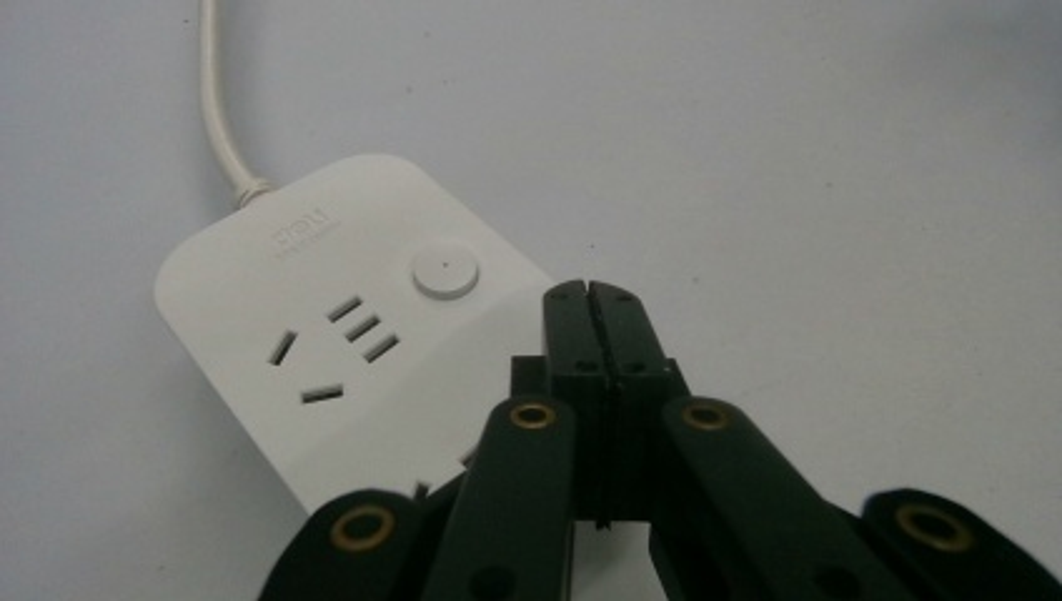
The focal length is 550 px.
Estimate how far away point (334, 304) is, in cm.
11.5
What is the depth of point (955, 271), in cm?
17.7
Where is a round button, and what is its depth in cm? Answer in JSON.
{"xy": [444, 261], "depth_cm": 12.1}
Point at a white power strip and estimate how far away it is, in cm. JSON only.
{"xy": [349, 299], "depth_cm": 11.5}
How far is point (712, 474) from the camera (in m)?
0.062
